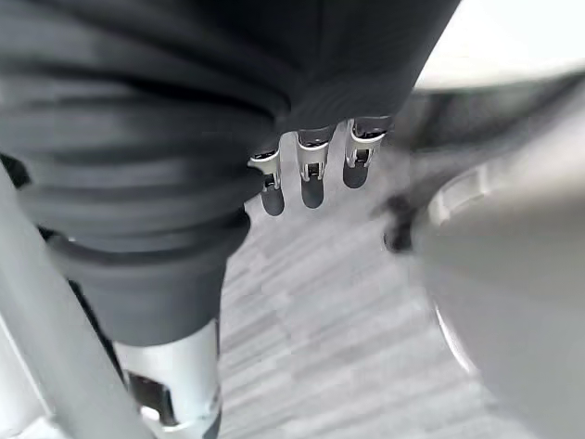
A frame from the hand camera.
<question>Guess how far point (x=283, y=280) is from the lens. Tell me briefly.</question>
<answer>The range from the camera to point (x=283, y=280) is 68cm.</answer>
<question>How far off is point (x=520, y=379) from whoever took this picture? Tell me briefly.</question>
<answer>The camera sees point (x=520, y=379) at a depth of 25cm.</answer>
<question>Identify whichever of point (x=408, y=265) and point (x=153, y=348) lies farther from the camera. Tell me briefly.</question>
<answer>Between point (x=153, y=348) and point (x=408, y=265), the one that lies farther from the camera is point (x=408, y=265).</answer>
